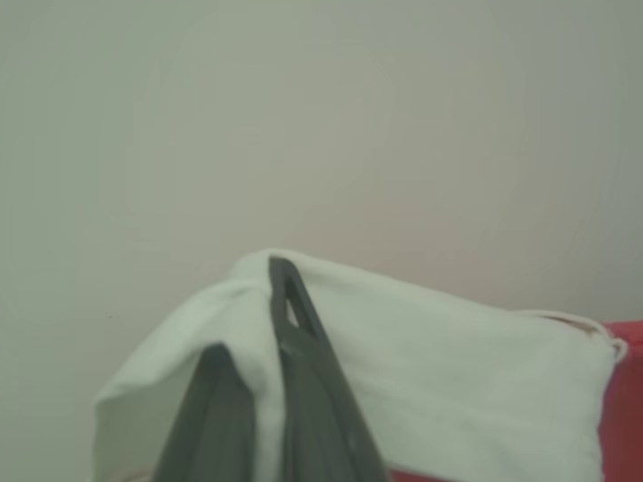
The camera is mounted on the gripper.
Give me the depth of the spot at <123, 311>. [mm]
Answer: 247 mm
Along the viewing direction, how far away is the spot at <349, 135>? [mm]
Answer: 310 mm
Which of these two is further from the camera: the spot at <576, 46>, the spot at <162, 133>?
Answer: the spot at <576, 46>
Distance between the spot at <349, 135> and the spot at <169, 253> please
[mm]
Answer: 147 mm
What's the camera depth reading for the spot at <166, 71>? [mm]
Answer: 240 mm
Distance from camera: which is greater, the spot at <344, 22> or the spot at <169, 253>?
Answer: the spot at <344, 22>
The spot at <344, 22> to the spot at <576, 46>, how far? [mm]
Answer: 194 mm
